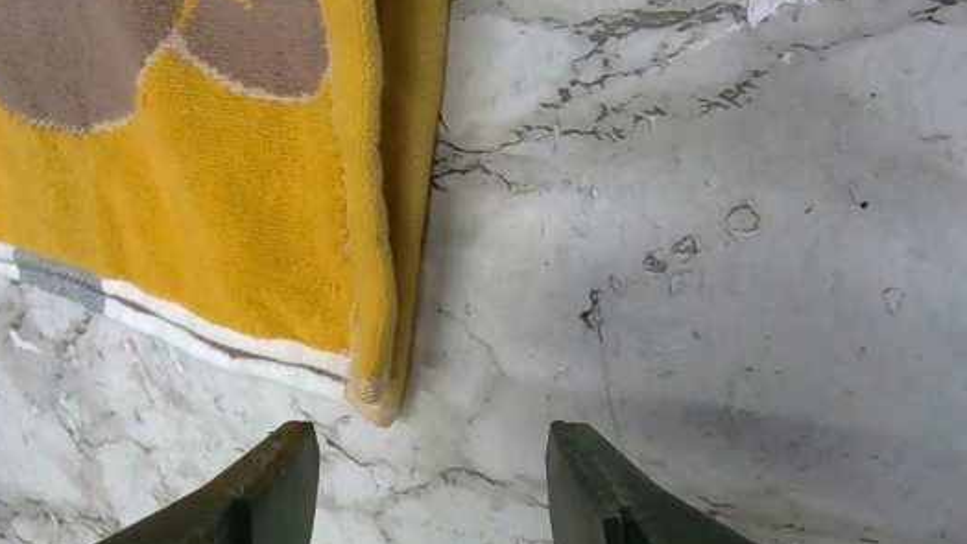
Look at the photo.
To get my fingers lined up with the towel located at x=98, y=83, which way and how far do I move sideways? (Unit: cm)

Best guess: 9.4 centimeters to the left.

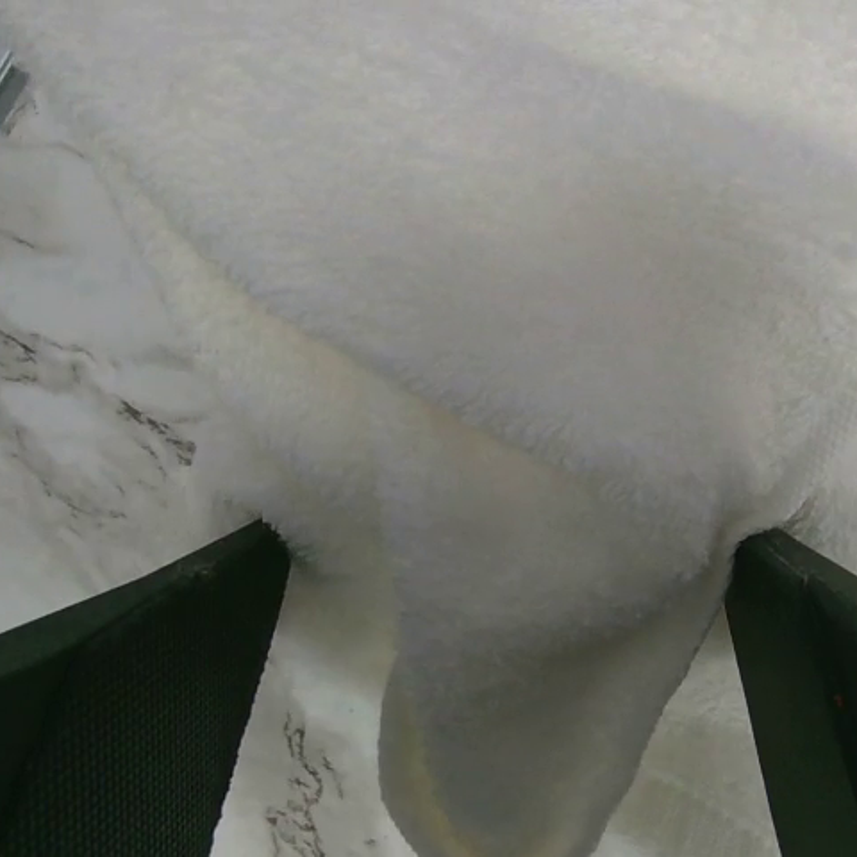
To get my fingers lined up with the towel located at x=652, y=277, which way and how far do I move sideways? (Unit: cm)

Best guess: 2.8 centimeters to the right.

